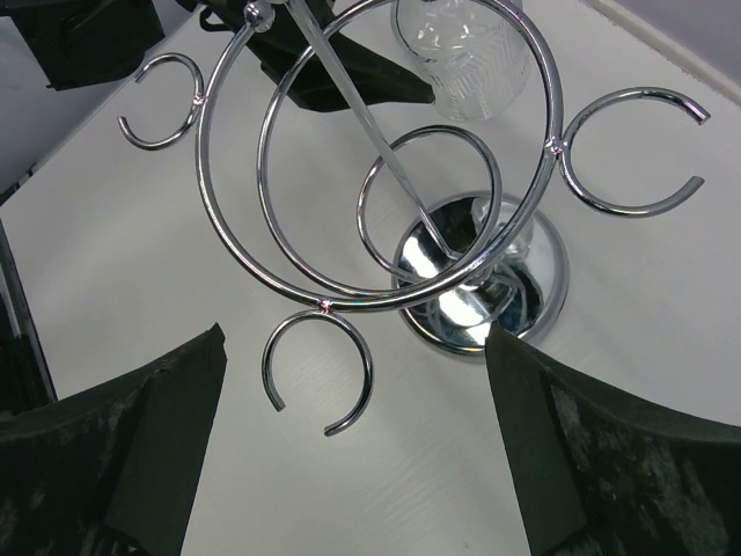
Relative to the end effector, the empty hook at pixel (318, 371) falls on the left.
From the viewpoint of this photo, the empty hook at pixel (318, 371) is 42cm away.
